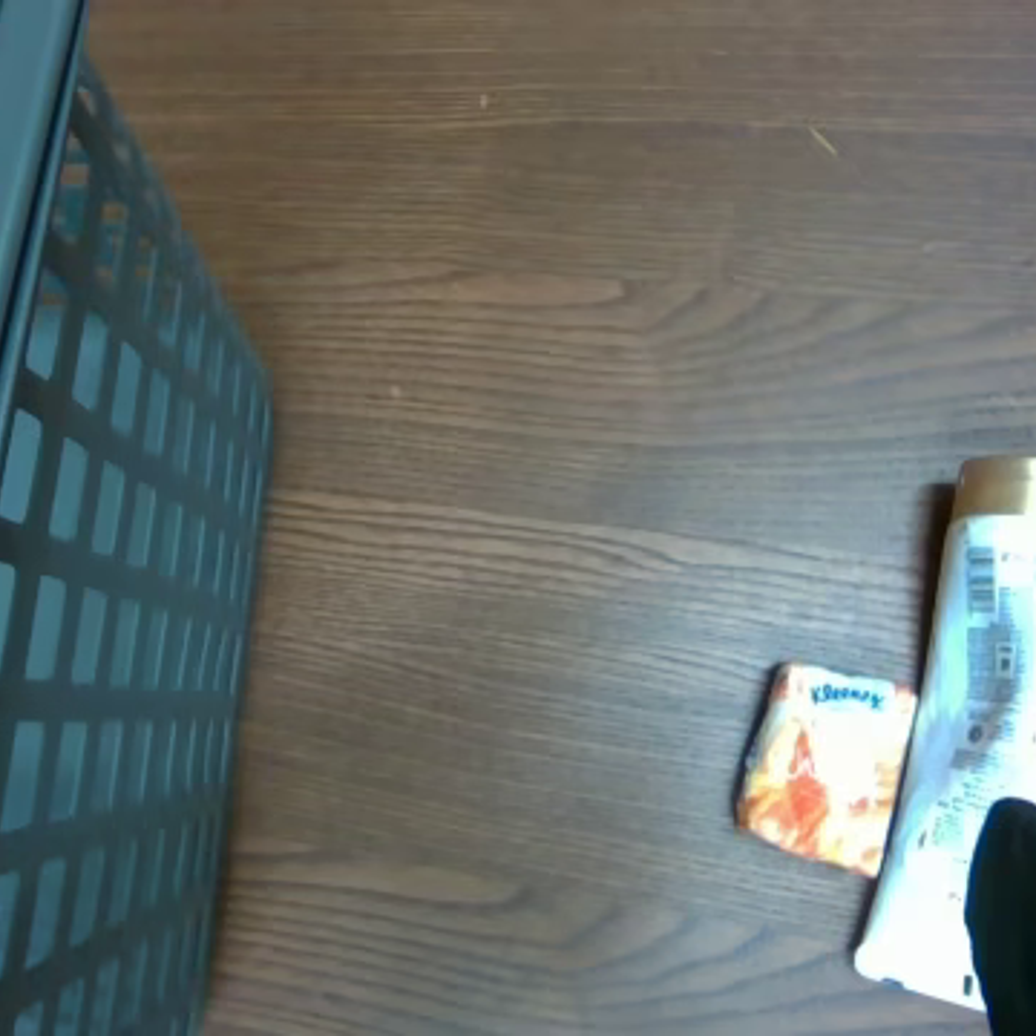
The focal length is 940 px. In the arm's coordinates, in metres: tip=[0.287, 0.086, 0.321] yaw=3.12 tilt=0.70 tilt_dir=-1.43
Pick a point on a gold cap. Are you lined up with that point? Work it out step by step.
Gold cap: at (1028, 487)
Going straight down, the gripper lands at: (560, 772)
Offset right in the image: about 0.183 m
Offset up in the image: about 0.109 m
Image right, in the arm's axes = (cos(yaw), sin(yaw)) = (cos(3.12), sin(3.12)) = (-1.000, 0.022)
Image up, in the arm's axes = (-sin(yaw), cos(yaw)) = (-0.022, -1.000)
Move = offset right * image right + offset up * image up = 0.183 * (-1.000, 0.022) + 0.109 * (-0.022, -1.000) = (-0.185, -0.105) m
Target = tip + move = (0.287, 0.086) + (-0.185, -0.105) = (0.102, -0.019) m
Length of the move = sqrt((-0.185)^2 + (-0.105)^2) = 0.213 m
Lined up (within 0.02 m)? 0.213 >= 0.02, so no
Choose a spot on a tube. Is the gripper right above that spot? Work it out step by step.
Tube: at (985, 761)
Going straight down, the gripper lands at: (560, 772)
Offset right in the image: about 0.161 m
Offset up in the image: about 0.006 m
Image right, in the arm's axes = (cos(yaw), sin(yaw)) = (cos(3.12), sin(3.12)) = (-1.000, 0.022)
Image up, in the arm's axes = (-sin(yaw), cos(yaw)) = (-0.022, -1.000)
Move = offset right * image right + offset up * image up = 0.161 * (-1.000, 0.022) + 0.006 * (-0.022, -1.000) = (-0.161, -0.002) m
Target = tip + move = (0.287, 0.086) + (-0.161, -0.002) = (0.126, 0.084) m
Length of the move = sqrt((-0.161)^2 + (-0.002)^2) = 0.161 m
Lined up (within 0.02 m)? 0.161 >= 0.02, so no
